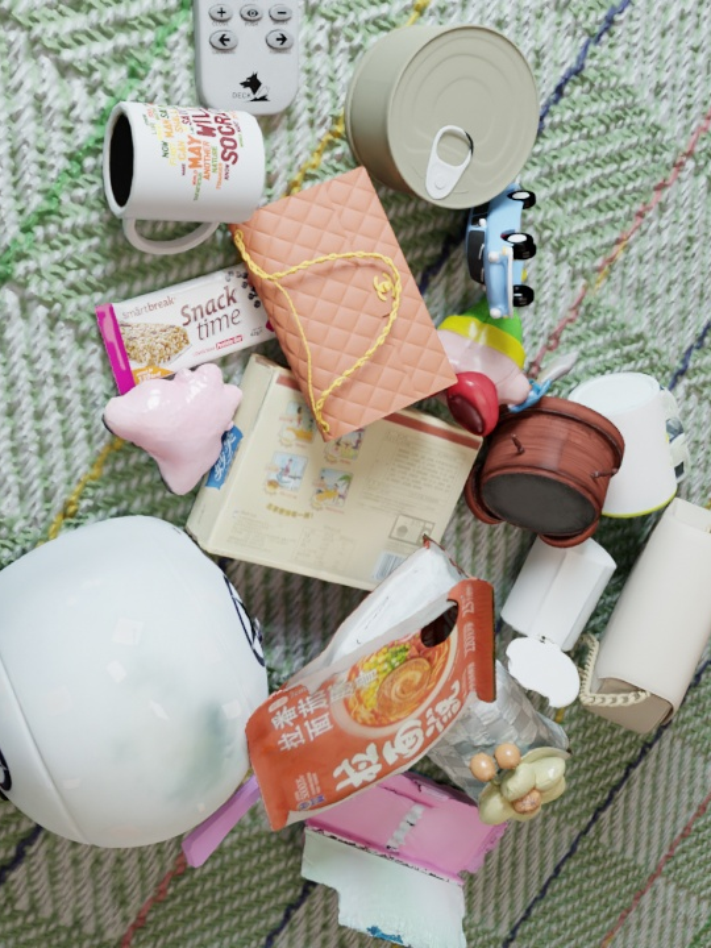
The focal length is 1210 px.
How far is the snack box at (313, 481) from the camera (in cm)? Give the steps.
Edges: (224, 444), (449, 524)
Physical span: about 19.3 cm
Apparent span = sqrt((449 - 224)^2 + (524 - 444)^2) = 239 px
Depth = focal length * physical span / apparent span = 1210 * 19.3 / 239 = 97.7 cm
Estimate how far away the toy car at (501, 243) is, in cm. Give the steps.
Edges: (509, 186), (510, 316)
Physical span: about 10.0 cm
Apparent span = sqrt((510 - 509)^2 + (316 - 186)^2) = 130 px
Depth = focal length * physical span / apparent span = 1210 * 10.0 / 130 = 93.1 cm
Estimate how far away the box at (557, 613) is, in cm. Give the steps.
Edges: (596, 541), (549, 705)
Physical span: about 15.3 cm
Apparent span = sqrt((596 - 549)^2 + (705 - 541)^2) = 171 px
Depth = focal length * physical span / apparent span = 1210 * 15.3 / 171 = 108.3 cm
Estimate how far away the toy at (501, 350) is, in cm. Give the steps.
Edges: (471, 433), (575, 356)
Physical span: about 10.4 cm
Apparent span = sqrt((575 - 471)^2 + (433 - 356)^2) = 129 px
Depth = focal length * physical span / apparent span = 1210 * 10.4 / 129 = 97.6 cm
